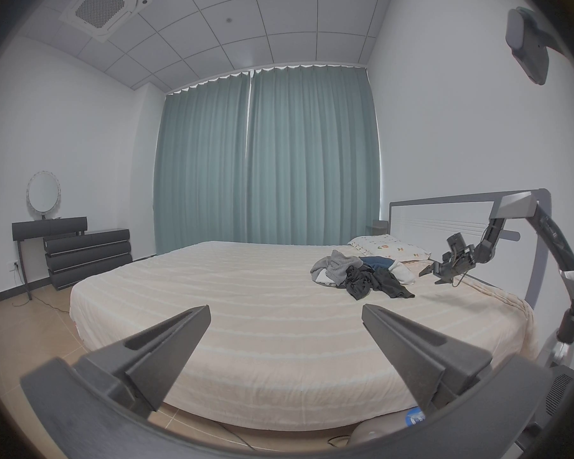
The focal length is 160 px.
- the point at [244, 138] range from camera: 1.94 m.
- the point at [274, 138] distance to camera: 1.90 m.
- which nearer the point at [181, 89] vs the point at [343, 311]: The point at [343, 311].
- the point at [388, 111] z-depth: 1.39 m.
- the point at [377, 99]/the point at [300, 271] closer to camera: The point at [300, 271].
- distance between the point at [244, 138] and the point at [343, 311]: 2.18 m.
